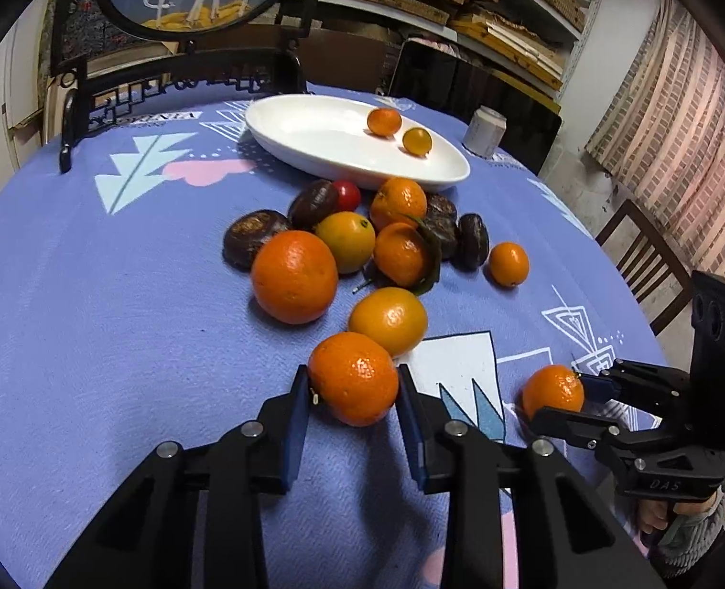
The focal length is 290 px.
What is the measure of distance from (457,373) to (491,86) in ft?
4.357

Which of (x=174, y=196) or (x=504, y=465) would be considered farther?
(x=174, y=196)

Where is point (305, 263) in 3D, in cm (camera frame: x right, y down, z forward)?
(-2.5, -1.4, 13.0)

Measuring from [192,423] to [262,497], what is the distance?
0.044 meters

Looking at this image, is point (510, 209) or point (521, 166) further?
point (521, 166)

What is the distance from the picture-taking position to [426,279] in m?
0.167

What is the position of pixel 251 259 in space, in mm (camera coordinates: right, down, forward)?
(-63, -20, 157)

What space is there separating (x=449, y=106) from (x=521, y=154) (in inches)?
19.81

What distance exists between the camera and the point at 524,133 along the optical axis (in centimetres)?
114.1

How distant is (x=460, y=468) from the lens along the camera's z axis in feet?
0.207

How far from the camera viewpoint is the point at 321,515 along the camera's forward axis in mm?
94

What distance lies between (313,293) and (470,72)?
50.26 inches

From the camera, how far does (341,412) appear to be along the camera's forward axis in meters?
0.102

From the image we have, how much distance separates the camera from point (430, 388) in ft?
0.489

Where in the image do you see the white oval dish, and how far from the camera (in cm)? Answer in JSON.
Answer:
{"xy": [283, 131], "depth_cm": 29.1}

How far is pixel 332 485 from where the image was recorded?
0.104 m

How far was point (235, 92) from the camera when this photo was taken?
14.00 inches

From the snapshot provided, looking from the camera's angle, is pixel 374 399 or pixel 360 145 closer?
pixel 374 399
